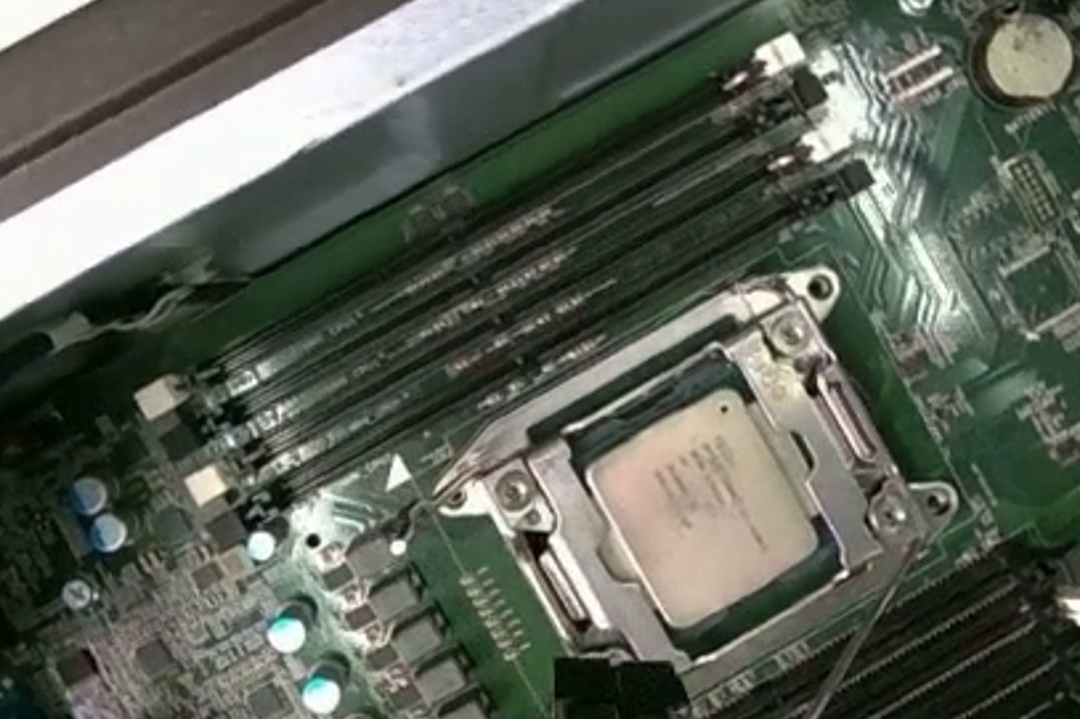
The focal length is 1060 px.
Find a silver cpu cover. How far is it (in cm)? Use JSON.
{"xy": [646, 537], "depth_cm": 22.7}
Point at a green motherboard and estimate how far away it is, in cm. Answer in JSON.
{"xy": [226, 598], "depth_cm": 23.1}
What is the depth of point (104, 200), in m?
0.084
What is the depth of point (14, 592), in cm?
23.0
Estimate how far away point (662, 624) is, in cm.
23.0
